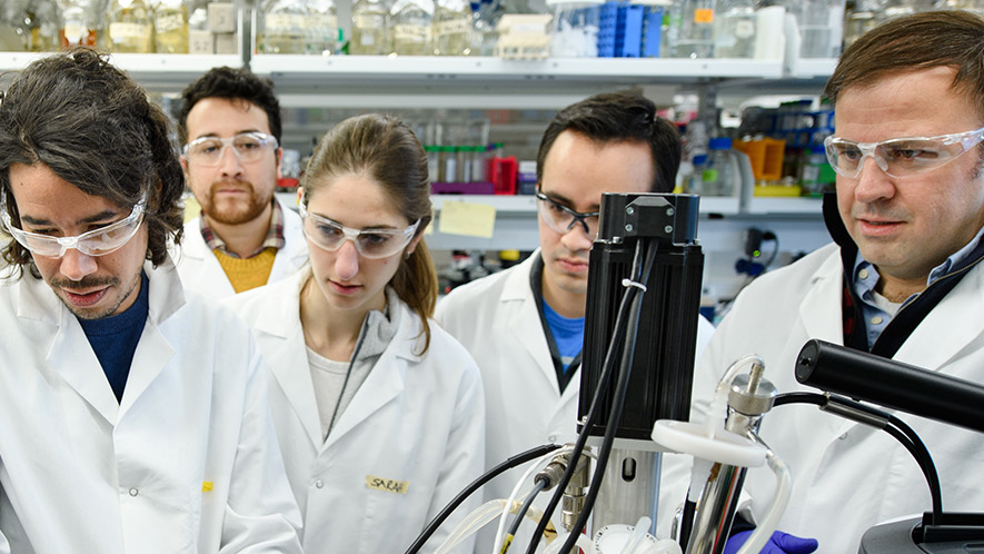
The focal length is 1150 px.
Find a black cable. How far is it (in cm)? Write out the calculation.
Location: (886, 427)
Endpoints: (785, 392), (943, 497)
Size in pixels = sqrt((943 - 785)^2 + (497 - 392)^2) = 190 px
Actual size: about 11.2 cm
Depth = focal length * actual size / size in pixels = 1150 * 11.2 / 190 = 67.8 cm
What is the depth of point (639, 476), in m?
0.647
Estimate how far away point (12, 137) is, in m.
0.976
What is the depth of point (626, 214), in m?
0.613
